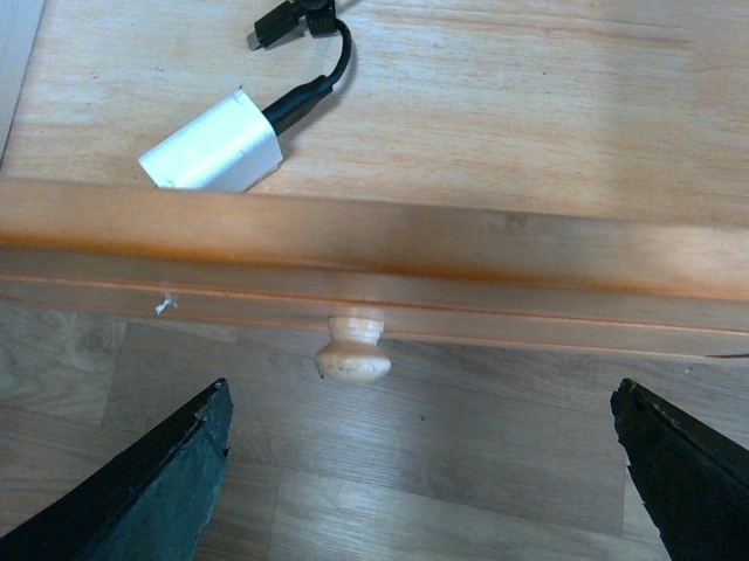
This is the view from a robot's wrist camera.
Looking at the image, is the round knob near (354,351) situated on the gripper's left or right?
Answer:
Left
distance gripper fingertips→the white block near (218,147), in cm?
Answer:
Approximately 11.6 cm
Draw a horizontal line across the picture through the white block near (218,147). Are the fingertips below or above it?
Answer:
Below
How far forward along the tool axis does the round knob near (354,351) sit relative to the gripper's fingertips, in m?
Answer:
Approximately 0.039 m
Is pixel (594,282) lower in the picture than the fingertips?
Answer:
No
